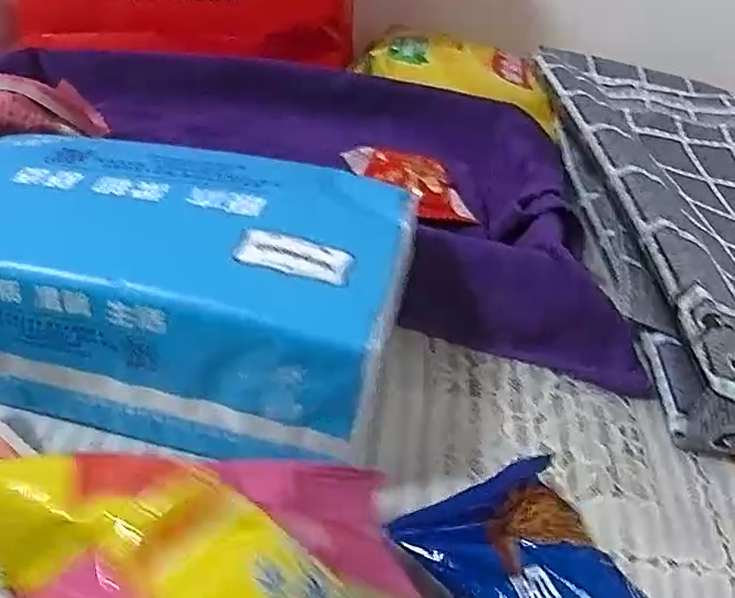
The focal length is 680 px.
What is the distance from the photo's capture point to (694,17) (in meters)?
0.490

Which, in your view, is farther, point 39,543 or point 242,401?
point 242,401

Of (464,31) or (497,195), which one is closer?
(497,195)

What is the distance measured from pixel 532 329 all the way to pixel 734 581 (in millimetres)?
112

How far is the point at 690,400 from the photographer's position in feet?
0.736

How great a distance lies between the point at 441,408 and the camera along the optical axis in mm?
218

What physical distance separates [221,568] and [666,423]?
0.649 ft

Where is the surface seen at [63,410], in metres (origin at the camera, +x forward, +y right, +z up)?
(0.184, -0.089, -0.031)

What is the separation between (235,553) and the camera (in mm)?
90

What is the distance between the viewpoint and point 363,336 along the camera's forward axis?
152mm

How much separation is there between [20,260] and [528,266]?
16.5 centimetres

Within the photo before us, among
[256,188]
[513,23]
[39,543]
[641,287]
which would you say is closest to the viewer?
[39,543]

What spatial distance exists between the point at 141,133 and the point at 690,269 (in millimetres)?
300

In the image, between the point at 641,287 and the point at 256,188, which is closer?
the point at 256,188

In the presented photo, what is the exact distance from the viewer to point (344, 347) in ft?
0.497

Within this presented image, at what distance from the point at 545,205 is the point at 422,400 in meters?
0.105

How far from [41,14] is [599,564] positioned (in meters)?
0.466

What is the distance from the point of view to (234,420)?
172 mm

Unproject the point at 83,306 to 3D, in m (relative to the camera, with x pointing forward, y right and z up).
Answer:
(0.158, -0.069, 0.000)

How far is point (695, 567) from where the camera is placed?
0.585 feet

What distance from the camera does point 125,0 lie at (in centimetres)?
40.6

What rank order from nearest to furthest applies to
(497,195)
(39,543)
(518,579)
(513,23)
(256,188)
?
(39,543)
(518,579)
(256,188)
(497,195)
(513,23)

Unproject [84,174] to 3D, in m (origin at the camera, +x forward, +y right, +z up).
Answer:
(0.192, -0.083, 0.040)
